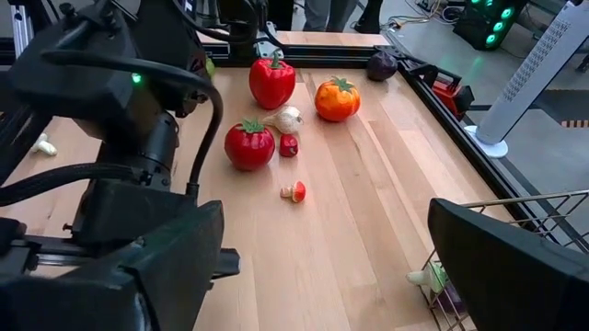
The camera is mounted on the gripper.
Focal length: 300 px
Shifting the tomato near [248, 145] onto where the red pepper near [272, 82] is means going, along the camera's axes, 2.5 centimetres to the right, 11.4 centimetres up and 10.1 centimetres forward.
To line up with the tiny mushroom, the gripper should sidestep left.
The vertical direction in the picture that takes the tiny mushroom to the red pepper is up.
